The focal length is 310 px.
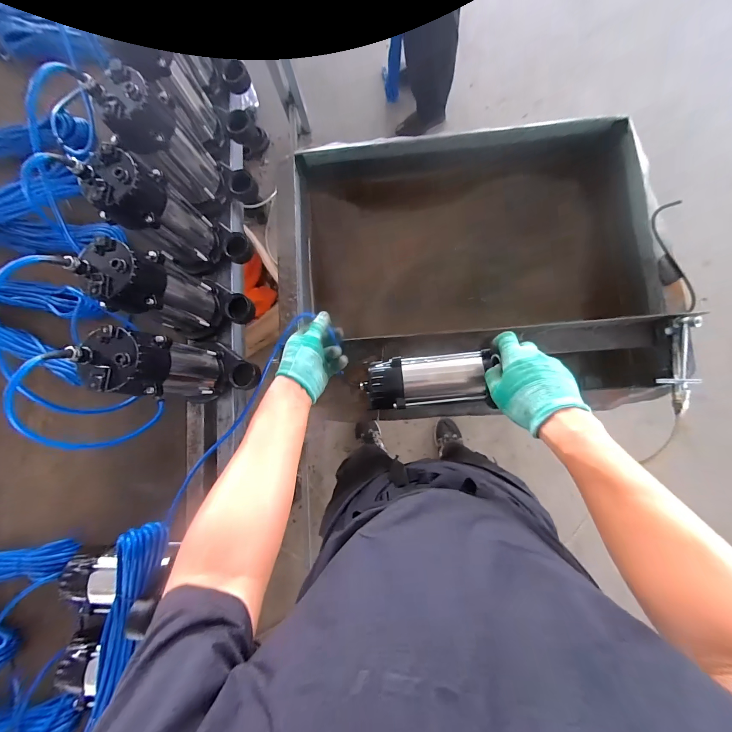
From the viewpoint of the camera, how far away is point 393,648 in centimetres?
19.4

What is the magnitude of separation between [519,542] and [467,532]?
0.051 metres

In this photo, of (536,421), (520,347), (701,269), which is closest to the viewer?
(536,421)

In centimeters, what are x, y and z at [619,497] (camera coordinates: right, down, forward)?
(25.0, 13.0, 31.1)

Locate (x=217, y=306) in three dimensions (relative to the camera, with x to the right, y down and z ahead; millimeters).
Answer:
(-289, -115, 615)

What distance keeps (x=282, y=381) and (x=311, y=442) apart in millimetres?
1038

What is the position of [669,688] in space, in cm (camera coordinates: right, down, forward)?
(15.8, 16.8, 16.4)

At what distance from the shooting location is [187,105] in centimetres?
57.6

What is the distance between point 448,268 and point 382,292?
7.35 inches

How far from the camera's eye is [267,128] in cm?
150.0

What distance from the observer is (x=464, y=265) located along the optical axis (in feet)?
2.620

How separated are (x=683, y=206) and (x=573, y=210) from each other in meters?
1.196

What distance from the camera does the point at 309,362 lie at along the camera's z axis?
17.72 inches

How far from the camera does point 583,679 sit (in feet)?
0.553

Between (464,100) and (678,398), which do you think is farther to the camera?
(464,100)

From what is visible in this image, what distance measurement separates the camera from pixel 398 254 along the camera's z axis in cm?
83.0

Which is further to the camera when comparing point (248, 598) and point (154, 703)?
point (248, 598)

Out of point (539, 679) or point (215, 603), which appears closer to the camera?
point (539, 679)

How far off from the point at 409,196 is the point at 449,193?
0.316ft

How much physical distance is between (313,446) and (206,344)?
0.902 meters

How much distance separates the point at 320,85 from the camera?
148.0cm

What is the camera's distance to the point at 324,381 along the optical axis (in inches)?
19.31

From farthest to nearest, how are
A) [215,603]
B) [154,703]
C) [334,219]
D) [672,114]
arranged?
[672,114]
[334,219]
[215,603]
[154,703]
